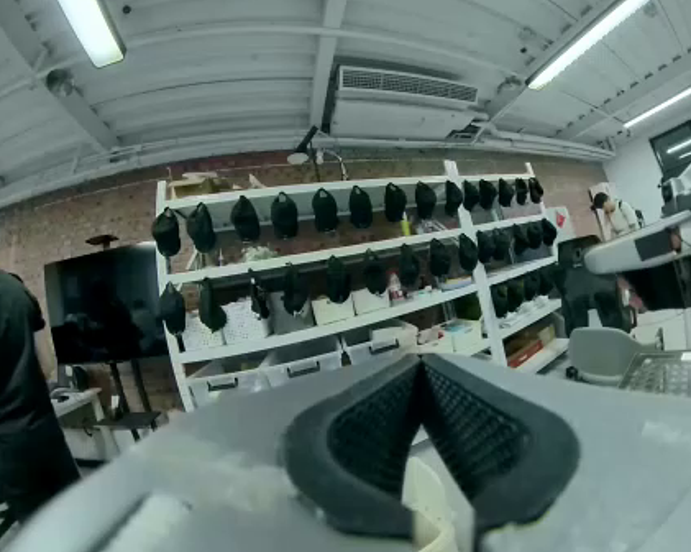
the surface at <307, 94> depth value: 1.8 meters
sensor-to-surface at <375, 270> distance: 1.4 meters
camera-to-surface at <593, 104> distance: 1.6 meters
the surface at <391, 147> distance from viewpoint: 2.2 meters
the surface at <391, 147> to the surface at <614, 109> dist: 3.1 meters
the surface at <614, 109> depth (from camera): 1.5 meters
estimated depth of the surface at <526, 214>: 1.7 meters
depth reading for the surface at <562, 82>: 1.4 meters
